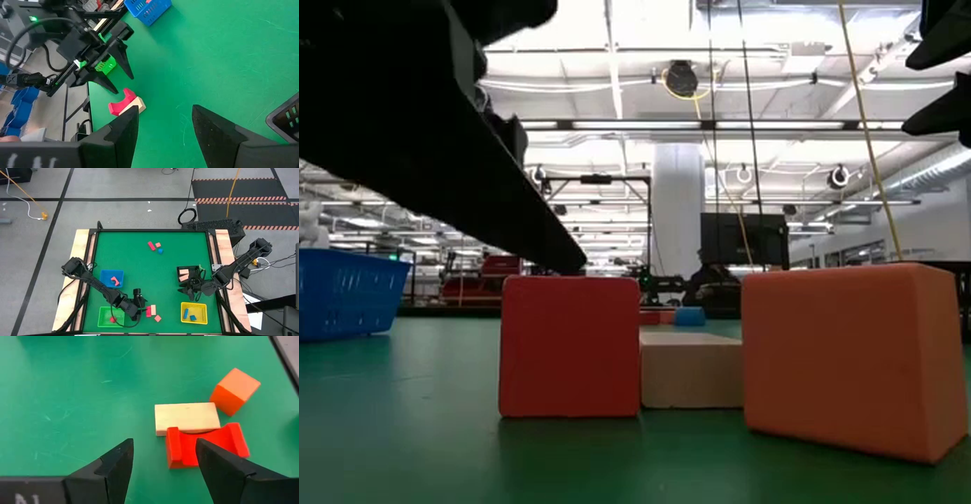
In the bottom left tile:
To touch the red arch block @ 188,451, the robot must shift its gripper 0.9 in right, 0.5 in down and 0.7 in forward.
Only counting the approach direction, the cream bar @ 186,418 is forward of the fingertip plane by 1.5 in.
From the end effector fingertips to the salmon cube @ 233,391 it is 3.3 in.
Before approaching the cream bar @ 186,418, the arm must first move 0.9 in right and 0.4 in up.
